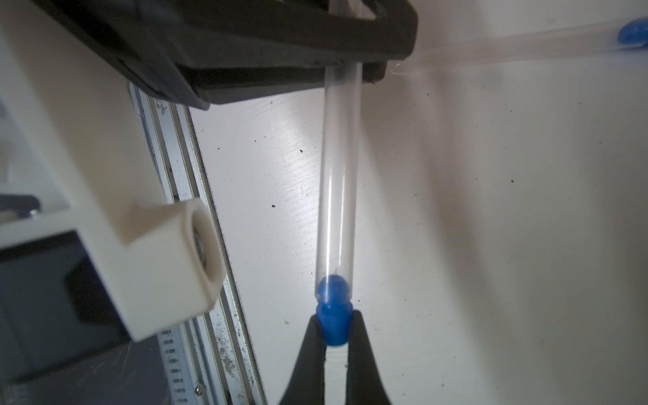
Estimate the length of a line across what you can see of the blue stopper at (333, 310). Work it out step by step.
True size: about 1.4 cm
Edge pixels: (316, 310), (352, 310)
Size in the image = 352 - 316 = 36 px
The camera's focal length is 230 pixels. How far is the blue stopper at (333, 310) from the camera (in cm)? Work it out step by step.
Depth = focal length * true size / size in the image = 230 * 1.4 / 36 = 8.9 cm
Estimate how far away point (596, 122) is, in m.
0.152
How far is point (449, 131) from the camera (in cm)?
17.8
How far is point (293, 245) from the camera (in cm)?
22.2
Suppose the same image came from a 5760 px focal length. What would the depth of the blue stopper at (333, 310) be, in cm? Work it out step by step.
Depth = focal length * true size / size in the image = 5760 * 1.4 / 36 = 224.0 cm
